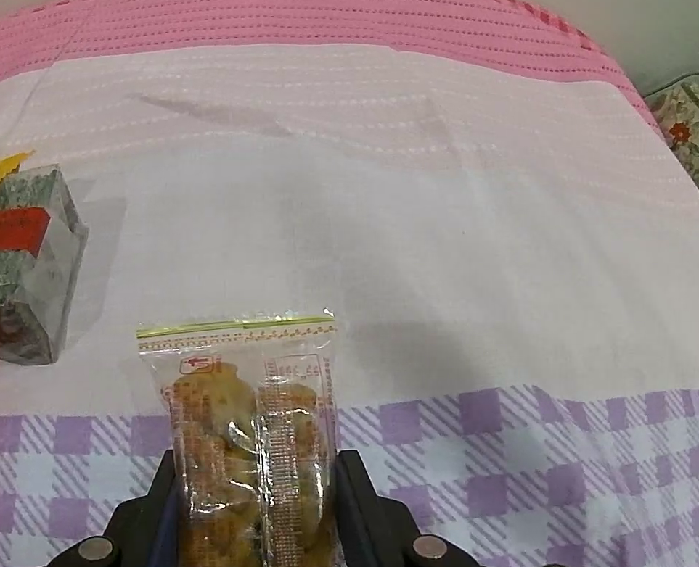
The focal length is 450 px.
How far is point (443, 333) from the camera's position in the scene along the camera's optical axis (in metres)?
0.153

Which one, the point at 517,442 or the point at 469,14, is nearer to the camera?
the point at 517,442

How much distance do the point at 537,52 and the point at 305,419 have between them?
0.362 m

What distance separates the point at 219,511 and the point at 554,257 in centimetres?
16.9

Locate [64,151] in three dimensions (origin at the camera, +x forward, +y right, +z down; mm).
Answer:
(181, -134, -71)

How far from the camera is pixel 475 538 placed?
116mm

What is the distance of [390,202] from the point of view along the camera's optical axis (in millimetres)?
186

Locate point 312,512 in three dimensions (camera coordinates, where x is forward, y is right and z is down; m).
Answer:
(0.098, -0.007, 0.055)

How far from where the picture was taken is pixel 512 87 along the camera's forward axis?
281mm

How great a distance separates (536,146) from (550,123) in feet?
0.139

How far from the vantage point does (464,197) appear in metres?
0.197

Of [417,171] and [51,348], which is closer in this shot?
[51,348]

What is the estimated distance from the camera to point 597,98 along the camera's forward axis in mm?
296

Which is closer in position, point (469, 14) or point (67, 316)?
point (67, 316)

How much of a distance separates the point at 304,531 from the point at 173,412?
0.045 m

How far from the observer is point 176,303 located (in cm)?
14.4

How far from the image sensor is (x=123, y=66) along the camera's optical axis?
232mm
